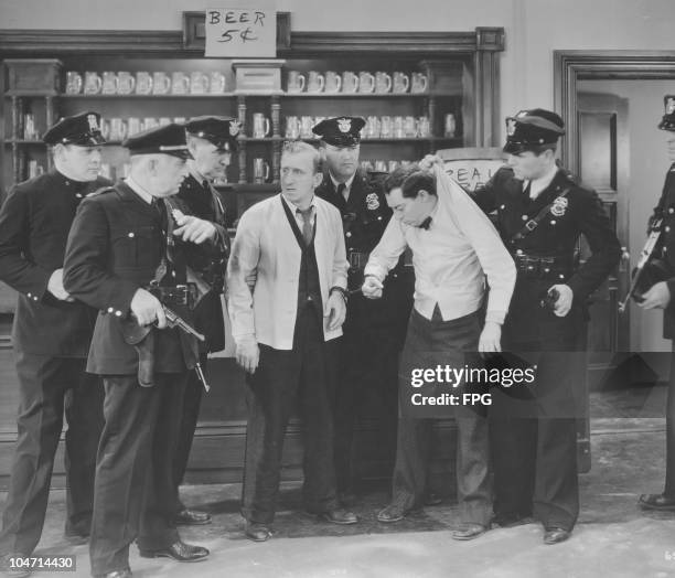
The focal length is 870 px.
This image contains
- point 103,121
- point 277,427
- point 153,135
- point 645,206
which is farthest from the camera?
point 103,121

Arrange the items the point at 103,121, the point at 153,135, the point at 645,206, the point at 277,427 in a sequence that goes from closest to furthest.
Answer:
1. the point at 153,135
2. the point at 277,427
3. the point at 645,206
4. the point at 103,121

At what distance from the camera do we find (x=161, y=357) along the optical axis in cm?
229

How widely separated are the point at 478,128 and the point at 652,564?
9.68 feet

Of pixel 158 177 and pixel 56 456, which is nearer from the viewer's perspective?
pixel 158 177

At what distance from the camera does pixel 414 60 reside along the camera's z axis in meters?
5.62

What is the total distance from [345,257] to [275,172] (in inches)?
110

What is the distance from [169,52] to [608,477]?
3108mm

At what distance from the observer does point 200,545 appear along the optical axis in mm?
2625

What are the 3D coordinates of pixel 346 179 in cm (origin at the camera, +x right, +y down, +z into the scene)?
(3, -39, 308)

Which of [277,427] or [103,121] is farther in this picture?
[103,121]

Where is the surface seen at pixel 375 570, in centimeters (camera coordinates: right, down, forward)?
(10, 77, 239)

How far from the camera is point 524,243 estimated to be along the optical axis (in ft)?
8.91

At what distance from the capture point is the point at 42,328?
8.25 ft

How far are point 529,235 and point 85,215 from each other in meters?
1.32

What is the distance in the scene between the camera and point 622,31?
3.95 m

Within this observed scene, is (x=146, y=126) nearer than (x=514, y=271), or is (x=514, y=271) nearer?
(x=514, y=271)

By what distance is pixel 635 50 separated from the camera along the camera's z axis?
3752 millimetres

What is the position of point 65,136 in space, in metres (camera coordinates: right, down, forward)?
(-0.79, -0.44, 2.53)

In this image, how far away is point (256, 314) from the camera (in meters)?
2.72

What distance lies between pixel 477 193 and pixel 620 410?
6.27 ft

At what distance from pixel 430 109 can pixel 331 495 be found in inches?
128

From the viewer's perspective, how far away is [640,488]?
3246 millimetres
